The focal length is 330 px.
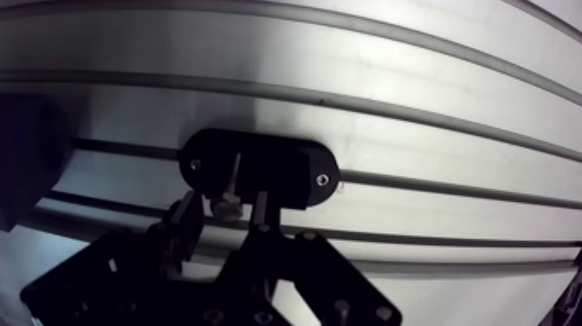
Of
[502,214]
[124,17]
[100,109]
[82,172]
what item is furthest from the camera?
[502,214]

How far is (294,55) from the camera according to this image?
0.615 ft

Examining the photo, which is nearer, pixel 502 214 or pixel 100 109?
pixel 100 109

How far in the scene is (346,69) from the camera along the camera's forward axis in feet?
0.628

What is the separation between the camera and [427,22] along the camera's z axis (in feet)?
0.581

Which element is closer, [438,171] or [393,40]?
[393,40]

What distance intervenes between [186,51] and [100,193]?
0.426 feet

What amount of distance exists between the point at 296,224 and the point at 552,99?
0.230 metres

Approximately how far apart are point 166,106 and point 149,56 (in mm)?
34

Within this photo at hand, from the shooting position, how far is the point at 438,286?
0.261 meters

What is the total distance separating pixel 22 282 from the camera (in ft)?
0.856

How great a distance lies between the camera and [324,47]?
185mm

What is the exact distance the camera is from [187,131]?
0.207m

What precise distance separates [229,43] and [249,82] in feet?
0.093

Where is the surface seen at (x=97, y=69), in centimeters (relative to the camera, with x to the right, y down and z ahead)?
(-12.5, -6.7, 18.5)

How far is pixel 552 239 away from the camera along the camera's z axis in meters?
0.264

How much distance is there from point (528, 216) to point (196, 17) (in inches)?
12.46

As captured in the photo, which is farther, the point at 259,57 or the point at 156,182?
the point at 156,182

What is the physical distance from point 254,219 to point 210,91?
95mm

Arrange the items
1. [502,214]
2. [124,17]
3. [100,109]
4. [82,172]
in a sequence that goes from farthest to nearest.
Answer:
[502,214], [82,172], [100,109], [124,17]

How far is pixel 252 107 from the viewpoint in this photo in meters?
0.201

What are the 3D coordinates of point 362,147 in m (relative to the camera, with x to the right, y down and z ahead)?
(0.049, -0.016, 0.214)

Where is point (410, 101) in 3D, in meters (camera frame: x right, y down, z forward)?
(0.079, -0.045, 0.200)
